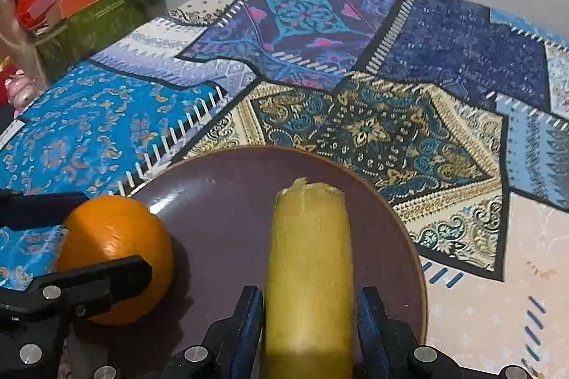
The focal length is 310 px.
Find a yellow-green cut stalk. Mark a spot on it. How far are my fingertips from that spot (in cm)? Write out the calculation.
Where the fingertips would meet: pixel (309, 307), depth ≈ 12.9 cm
Yellow-green cut stalk: pixel (306, 365), depth ≈ 10.1 cm
Ahead = object depth - fingertip depth = 10.1 - 12.9 = -2.8 cm
Right of the fingertips ≈ -0.1 cm
Down from the fingertips ≈ 1.4 cm
Straight-line distance = √(ahead² + right² + down²) = √((-2.8)² + (-0.1)² + 1.4²) = 3.1 cm
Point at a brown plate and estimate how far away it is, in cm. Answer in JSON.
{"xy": [215, 203], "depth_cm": 17.8}
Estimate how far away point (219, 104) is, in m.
0.246
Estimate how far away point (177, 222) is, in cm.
17.4
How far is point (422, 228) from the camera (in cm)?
18.0
